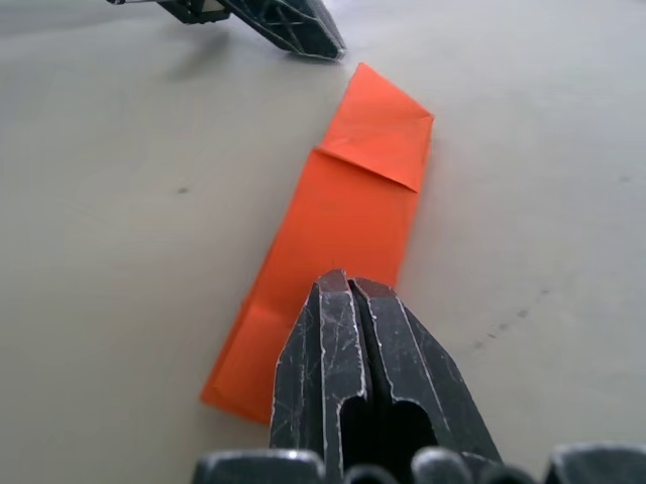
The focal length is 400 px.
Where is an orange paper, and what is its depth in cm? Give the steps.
Pixel: (350, 212)
Endpoints: (279, 230), (395, 283)
Apparent span = sqrt((395 - 279)^2 + (283 - 230)^2) = 128 px
Actual span ≈ 3.6 cm
Depth = focal length * actual span / apparent span = 400 * 3.6 / 128 = 11.2 cm
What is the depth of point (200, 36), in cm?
20.6
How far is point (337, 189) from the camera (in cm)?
12.2
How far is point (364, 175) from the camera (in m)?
0.126
